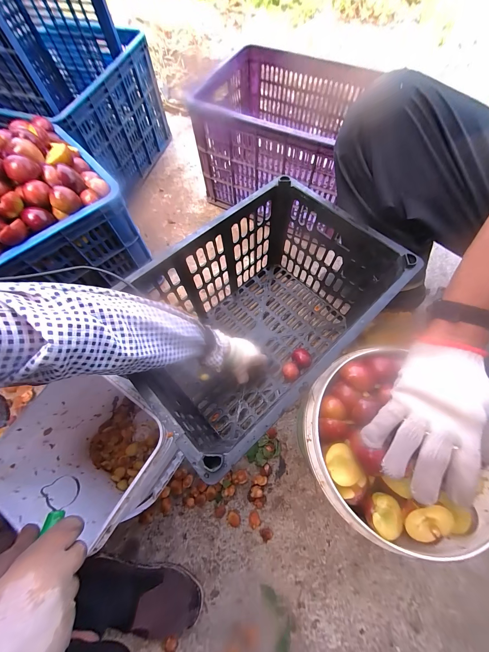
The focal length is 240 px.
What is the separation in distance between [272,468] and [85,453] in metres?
0.415

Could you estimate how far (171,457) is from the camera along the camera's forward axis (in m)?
0.493

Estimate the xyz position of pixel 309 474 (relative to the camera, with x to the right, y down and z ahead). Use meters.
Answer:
(0.149, 0.341, 0.538)

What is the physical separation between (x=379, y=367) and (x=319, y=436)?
142mm

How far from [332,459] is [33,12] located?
1.356 metres

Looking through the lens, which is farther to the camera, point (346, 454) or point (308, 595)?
point (308, 595)

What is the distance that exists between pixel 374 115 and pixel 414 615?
2.892 feet

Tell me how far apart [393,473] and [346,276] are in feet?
1.355

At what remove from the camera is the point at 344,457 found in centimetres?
32.0

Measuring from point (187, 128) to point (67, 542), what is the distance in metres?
1.377

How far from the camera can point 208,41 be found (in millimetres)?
1577

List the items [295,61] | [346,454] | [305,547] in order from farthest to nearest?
[295,61]
[305,547]
[346,454]

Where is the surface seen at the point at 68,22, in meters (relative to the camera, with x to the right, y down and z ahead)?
(-0.517, -0.888, 0.688)

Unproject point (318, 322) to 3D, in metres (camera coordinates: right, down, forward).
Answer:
(0.210, -0.010, 0.667)

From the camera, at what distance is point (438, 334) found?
307 millimetres

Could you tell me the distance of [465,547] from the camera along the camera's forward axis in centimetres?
28.6

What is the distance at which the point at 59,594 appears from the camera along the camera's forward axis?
19.2cm

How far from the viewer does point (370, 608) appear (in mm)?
451

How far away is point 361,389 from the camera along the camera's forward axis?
346 mm

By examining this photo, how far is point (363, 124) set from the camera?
0.377 meters

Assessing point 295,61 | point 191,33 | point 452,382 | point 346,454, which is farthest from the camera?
point 191,33

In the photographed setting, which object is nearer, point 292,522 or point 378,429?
point 378,429
